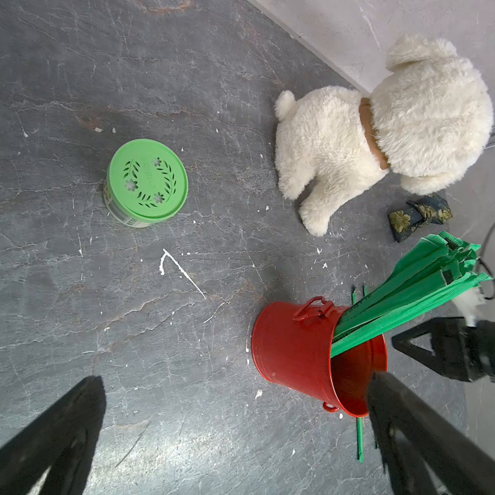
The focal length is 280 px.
how far ahead along the gripper direction is the storage container at column 292, row 347
Give it in cm. Leave out the unit.
Answer:
13.8
How far should you strafe to line up with the storage container at column 292, row 347 (cm)? Leave out the unit. Count right as positive.
Answer:
+5.5
